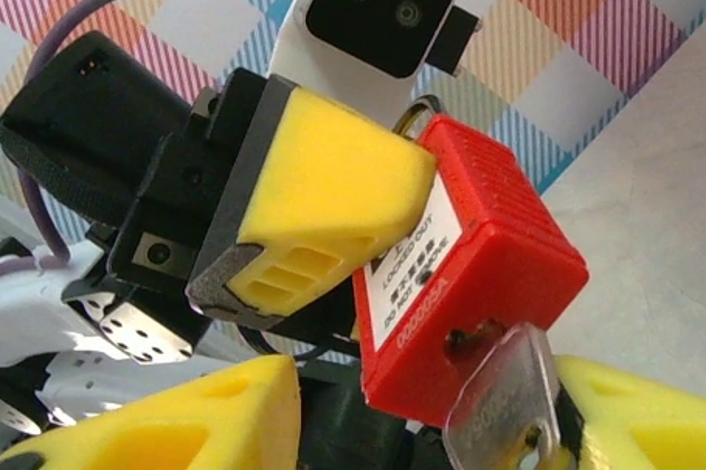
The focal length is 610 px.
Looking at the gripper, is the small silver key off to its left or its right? right
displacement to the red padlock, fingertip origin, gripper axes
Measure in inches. right 0.3 in, up 0.8 in, forward 0.3 in
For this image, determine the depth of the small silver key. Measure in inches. about 3.4 in
